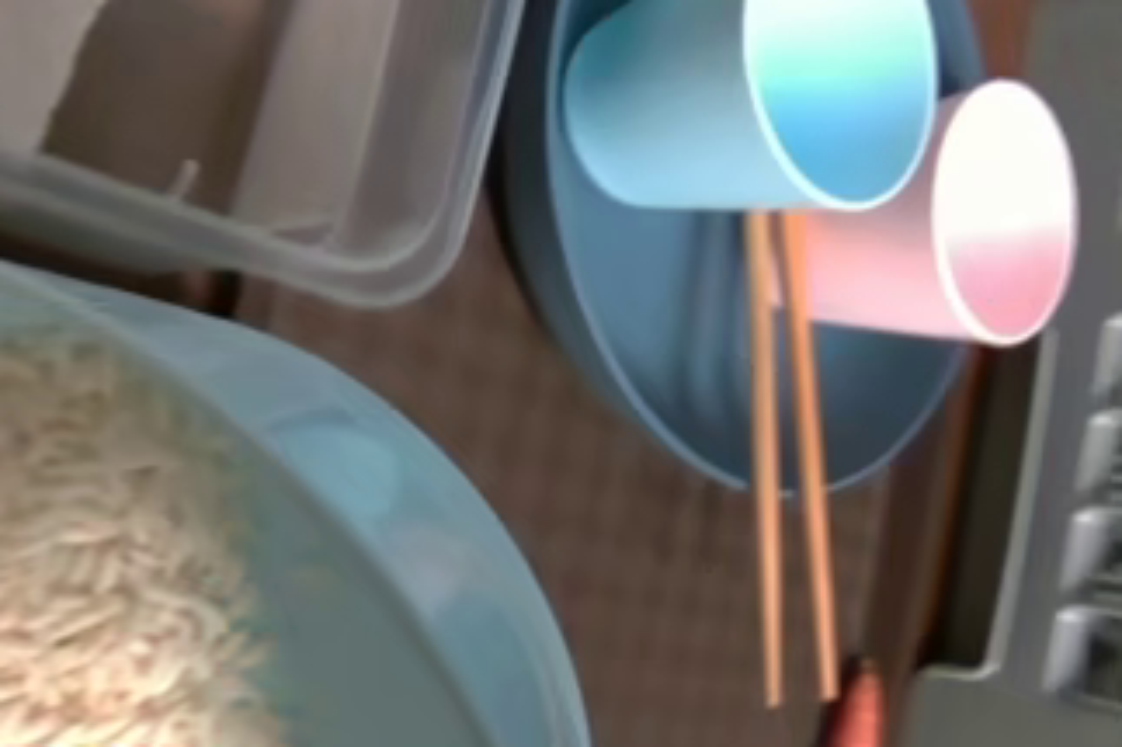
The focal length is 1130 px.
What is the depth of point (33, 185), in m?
0.164
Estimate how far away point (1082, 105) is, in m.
0.477
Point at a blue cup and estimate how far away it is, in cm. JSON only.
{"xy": [745, 130], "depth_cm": 27.2}
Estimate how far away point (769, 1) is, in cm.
30.0
